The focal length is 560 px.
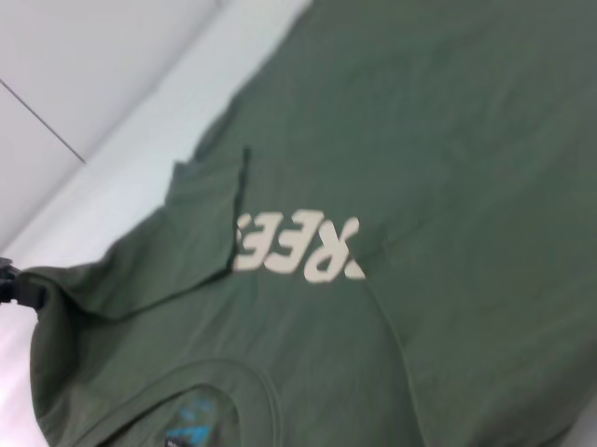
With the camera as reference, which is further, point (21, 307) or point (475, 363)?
point (21, 307)

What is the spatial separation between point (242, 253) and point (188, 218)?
0.119 metres

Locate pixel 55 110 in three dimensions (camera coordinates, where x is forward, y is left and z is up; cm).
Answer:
(88.1, 38.3, 17.8)

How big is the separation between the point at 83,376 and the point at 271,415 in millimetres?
210

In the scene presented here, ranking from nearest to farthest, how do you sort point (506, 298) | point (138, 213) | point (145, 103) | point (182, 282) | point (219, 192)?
point (506, 298) < point (182, 282) < point (219, 192) < point (138, 213) < point (145, 103)

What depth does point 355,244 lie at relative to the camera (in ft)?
1.236

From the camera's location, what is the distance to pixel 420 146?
0.412 meters

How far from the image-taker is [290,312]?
36.9 cm

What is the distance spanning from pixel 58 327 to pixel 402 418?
1.119 ft

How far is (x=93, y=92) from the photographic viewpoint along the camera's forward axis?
0.918 meters

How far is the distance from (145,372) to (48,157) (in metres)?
0.584

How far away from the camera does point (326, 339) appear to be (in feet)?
1.092

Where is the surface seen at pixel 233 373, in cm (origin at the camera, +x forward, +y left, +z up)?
(36.1, 4.5, -9.5)

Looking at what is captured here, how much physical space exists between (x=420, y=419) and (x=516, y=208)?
0.431ft

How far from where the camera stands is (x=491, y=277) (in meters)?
0.294

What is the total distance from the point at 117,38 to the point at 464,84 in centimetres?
69.1

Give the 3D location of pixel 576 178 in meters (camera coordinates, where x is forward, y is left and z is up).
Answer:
(0.308, -0.147, 0.026)

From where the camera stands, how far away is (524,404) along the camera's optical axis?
0.780 ft

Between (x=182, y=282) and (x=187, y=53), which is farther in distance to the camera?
(x=187, y=53)

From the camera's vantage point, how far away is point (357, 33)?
2.049ft

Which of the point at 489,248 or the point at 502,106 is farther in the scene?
the point at 502,106

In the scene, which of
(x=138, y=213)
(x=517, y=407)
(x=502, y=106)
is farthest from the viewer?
(x=138, y=213)

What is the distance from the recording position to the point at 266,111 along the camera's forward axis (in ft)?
2.051
